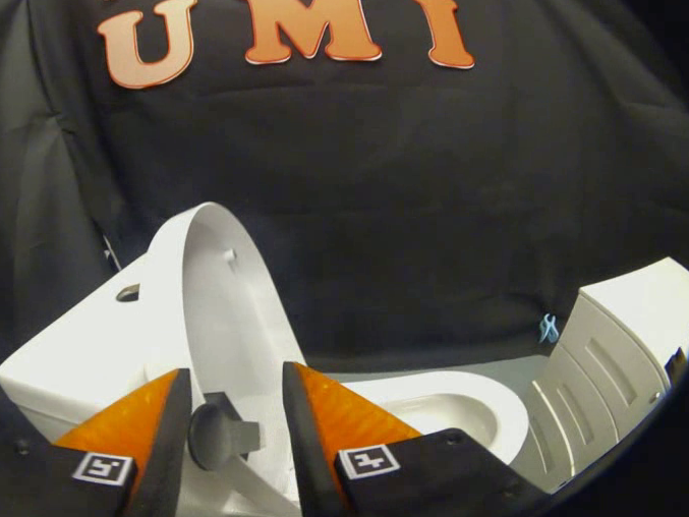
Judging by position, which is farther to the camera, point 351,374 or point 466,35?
point 351,374

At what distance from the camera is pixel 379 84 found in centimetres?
86.9

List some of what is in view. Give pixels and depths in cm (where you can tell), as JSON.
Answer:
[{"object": "tank", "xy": [73, 347]}, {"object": "bowl", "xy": [459, 408], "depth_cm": 63.9}, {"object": "white cabinet", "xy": [622, 347]}, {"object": "toilet lid", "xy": [215, 306]}, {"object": "dark knob", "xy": [215, 436]}]

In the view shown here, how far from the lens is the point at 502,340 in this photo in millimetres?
1295

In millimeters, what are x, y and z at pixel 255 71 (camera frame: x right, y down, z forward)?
(-212, -614, 793)

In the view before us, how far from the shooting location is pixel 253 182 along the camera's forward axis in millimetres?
943

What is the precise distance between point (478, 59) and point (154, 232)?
4.429ft

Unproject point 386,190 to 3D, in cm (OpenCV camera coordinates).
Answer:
(13.5, -23.0, 100.0)

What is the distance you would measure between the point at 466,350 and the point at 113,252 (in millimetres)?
1447

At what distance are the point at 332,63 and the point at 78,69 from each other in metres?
0.851

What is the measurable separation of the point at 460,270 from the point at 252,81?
3.165 ft

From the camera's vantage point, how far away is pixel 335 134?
0.912 meters

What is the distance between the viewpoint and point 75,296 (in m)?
0.792

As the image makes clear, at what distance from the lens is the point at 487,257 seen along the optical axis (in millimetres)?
1139

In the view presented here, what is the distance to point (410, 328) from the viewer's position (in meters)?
1.232

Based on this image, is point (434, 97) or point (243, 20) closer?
point (243, 20)

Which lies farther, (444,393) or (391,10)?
(391,10)

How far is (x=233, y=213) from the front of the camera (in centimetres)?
98.0
